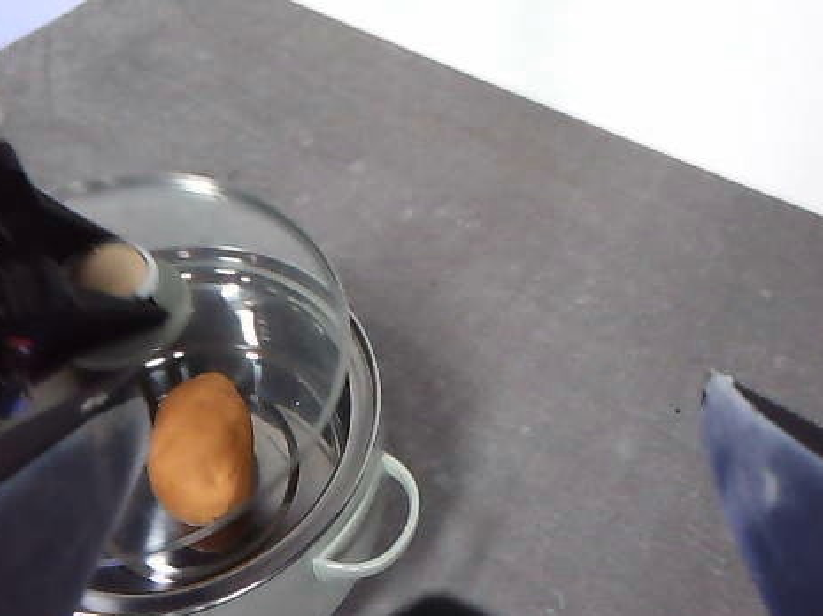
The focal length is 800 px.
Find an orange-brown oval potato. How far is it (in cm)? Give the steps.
Position in the image: (202, 448)
Edge pixels: (196, 378), (203, 523)
Apparent size = √((203 − 196)² + (523 − 378)²) = 145 px
True size ≈ 8.7 cm
Distance from the camera = focal length × true size ÷ apparent size = 800 × 8.7 ÷ 145 = 48.0 cm
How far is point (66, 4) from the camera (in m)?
1.252
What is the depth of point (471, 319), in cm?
67.8
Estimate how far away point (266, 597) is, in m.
0.404
